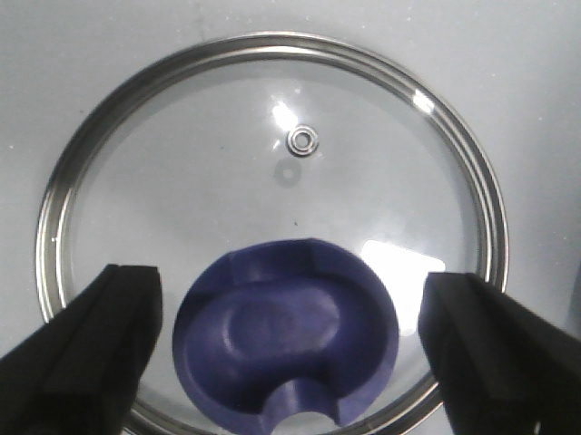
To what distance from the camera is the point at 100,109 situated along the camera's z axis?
15.7cm

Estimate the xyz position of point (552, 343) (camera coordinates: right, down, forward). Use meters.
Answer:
(0.043, 0.024, 0.074)

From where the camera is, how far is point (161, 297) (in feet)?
0.343

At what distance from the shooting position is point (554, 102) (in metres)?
0.173

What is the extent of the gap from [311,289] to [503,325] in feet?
0.175

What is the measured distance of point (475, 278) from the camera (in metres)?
0.100

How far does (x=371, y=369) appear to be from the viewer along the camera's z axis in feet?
0.409

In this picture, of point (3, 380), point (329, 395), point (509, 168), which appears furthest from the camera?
point (509, 168)

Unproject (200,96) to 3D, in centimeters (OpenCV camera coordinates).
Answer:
(-3.3, -3.6, 16.1)

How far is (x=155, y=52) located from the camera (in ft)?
0.514

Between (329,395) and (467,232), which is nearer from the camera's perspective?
(329,395)

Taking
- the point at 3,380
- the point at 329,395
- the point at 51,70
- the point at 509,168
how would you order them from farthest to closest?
the point at 509,168 > the point at 51,70 > the point at 329,395 > the point at 3,380

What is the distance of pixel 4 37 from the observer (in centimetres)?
15.2

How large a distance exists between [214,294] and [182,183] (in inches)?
2.44

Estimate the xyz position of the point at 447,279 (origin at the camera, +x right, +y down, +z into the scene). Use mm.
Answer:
(35, 19, 101)

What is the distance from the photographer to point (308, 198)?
17.3 centimetres

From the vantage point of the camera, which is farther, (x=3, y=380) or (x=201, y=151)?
(x=201, y=151)

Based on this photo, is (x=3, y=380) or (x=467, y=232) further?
(x=467, y=232)

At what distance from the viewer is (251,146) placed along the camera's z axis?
167 millimetres

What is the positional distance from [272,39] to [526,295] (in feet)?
0.486

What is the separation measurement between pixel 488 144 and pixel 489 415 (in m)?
0.128

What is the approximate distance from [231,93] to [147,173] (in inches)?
1.69
